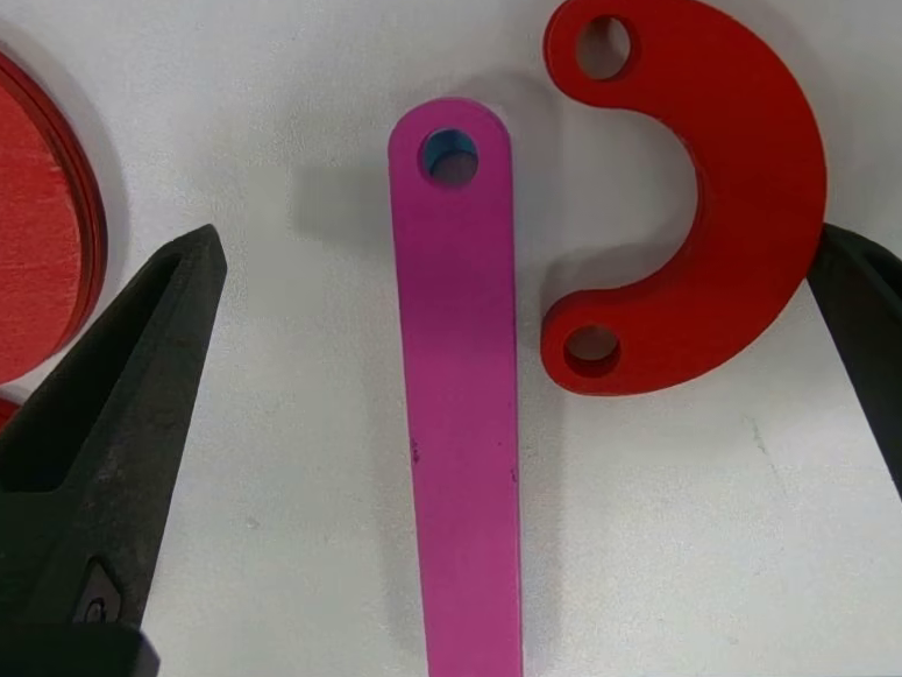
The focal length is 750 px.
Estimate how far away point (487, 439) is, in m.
0.136
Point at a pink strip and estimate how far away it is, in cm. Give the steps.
Pixel: (453, 221)
Opposite edges: (407, 396), (516, 389)
Size in pixels = sqrt((516 - 407)^2 + (396 - 389)^2) = 109 px
True size ≈ 1.9 cm
Distance = focal length * true size / size in pixels = 750 * 1.9 / 109 = 13.1 cm
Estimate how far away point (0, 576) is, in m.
0.066
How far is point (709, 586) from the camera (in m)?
0.151
